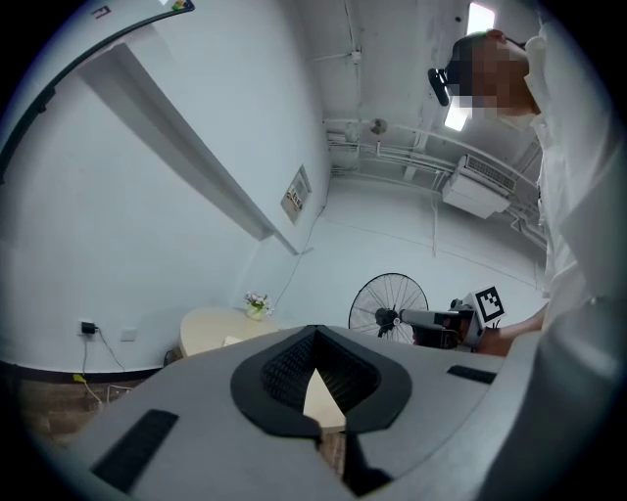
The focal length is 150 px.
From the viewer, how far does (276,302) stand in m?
1.923

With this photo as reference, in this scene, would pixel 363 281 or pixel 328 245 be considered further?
pixel 328 245

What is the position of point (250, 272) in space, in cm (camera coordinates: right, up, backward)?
(-60.9, -21.8, -136.2)

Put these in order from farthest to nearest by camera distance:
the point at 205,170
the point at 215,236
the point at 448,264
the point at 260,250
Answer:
the point at 448,264 > the point at 260,250 > the point at 215,236 > the point at 205,170

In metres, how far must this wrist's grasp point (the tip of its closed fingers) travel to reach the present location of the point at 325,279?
1.873

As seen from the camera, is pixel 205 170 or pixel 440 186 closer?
pixel 205 170

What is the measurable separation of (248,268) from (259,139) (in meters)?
1.123

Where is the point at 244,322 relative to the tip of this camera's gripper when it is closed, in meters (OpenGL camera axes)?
(-0.399, -0.360, -0.640)

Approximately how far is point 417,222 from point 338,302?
1673 millimetres

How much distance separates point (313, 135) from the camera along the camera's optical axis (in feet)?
4.995

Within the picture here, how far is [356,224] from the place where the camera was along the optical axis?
84.26 inches

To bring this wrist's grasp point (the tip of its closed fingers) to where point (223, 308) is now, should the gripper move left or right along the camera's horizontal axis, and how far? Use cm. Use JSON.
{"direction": "left", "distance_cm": 57.7}

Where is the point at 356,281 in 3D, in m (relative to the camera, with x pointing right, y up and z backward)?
(0.559, -0.407, -1.859)

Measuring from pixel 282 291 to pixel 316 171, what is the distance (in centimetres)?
171.6

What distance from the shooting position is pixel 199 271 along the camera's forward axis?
0.889 metres

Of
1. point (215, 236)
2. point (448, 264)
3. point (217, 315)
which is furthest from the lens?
point (448, 264)

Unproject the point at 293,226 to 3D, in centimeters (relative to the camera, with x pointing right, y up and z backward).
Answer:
(-23.1, 27.8, -170.6)

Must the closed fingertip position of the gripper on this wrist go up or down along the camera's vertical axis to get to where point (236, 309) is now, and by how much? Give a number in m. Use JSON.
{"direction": "down", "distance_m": 0.364}

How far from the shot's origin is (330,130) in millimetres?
1787

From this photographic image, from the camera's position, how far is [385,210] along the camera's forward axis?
2115 millimetres

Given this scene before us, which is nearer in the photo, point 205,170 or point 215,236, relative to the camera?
point 205,170

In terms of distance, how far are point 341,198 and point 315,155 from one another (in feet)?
2.796

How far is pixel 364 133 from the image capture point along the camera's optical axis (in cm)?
173.7

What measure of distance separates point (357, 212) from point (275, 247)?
1373 mm

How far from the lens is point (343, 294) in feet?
6.019

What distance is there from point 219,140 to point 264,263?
43.63 inches

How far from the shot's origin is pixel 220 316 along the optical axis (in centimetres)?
67.8
